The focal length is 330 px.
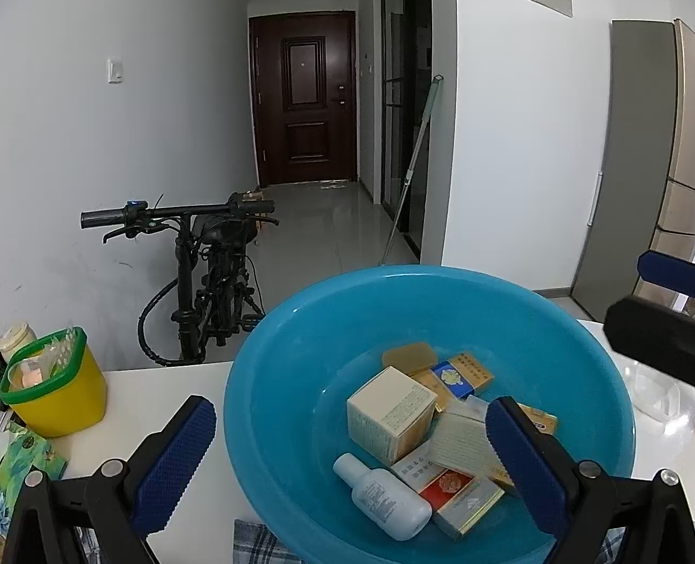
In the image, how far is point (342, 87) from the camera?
335.9cm

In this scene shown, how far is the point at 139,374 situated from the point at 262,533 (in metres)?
0.273

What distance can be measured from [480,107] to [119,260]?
1.507 meters

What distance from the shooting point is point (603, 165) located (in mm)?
1300

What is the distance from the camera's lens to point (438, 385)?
1.059 ft

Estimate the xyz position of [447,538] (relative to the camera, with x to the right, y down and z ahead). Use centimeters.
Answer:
(7.9, 20.0, 19.1)

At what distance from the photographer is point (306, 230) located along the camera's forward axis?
2.736 m

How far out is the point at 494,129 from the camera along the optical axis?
1.229 m

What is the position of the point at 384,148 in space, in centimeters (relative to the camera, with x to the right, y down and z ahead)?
(35.0, -128.8, 296.3)

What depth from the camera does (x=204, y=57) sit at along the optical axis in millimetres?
1617

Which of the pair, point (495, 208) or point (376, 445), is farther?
point (495, 208)

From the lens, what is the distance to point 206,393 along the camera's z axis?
0.339 meters

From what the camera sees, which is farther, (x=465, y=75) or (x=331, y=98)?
(x=331, y=98)

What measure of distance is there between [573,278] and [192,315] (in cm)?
202.1

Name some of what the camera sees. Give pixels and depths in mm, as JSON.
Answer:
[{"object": "cloth", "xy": [256, 552], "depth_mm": 188}, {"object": "bicycle", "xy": [213, 285], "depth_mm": 1119}, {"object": "bottle", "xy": [381, 496], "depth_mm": 204}, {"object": "basin", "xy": [256, 397], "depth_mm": 233}, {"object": "bench", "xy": [159, 402], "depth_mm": 323}, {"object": "cube box", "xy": [392, 416], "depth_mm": 250}]

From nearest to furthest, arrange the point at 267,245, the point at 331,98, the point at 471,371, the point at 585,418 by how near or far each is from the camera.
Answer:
the point at 585,418, the point at 471,371, the point at 267,245, the point at 331,98

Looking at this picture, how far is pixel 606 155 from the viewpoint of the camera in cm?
126.0

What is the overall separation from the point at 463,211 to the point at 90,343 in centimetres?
153.1
